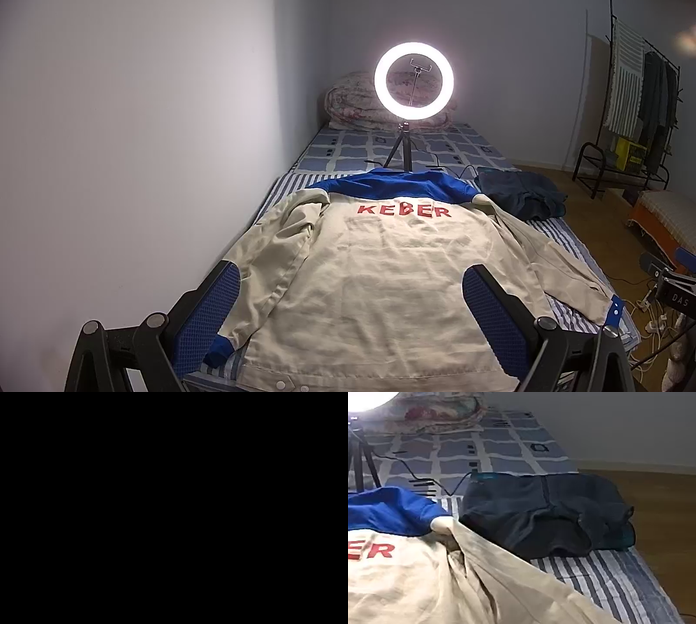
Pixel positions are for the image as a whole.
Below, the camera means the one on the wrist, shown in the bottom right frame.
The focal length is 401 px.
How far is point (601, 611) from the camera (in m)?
0.555
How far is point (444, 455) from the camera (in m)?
1.233
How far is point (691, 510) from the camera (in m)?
1.686
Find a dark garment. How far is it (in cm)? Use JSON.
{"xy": [551, 513], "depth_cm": 70.1}
